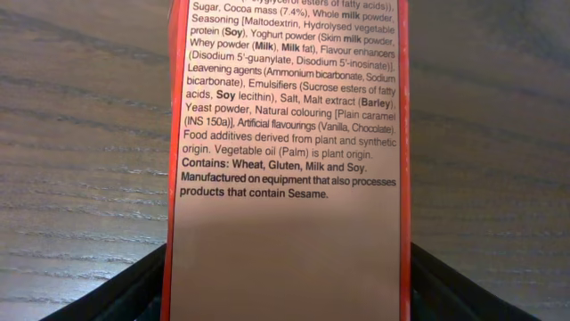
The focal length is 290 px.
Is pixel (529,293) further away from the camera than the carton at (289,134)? Yes
